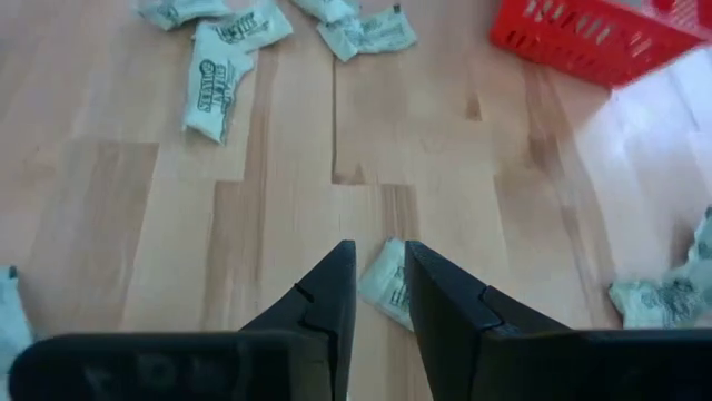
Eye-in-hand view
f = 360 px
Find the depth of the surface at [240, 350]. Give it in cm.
~3 cm
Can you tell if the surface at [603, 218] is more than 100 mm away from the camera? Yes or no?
yes
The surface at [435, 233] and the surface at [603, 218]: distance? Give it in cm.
~10 cm
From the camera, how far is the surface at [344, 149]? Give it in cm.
~19 cm
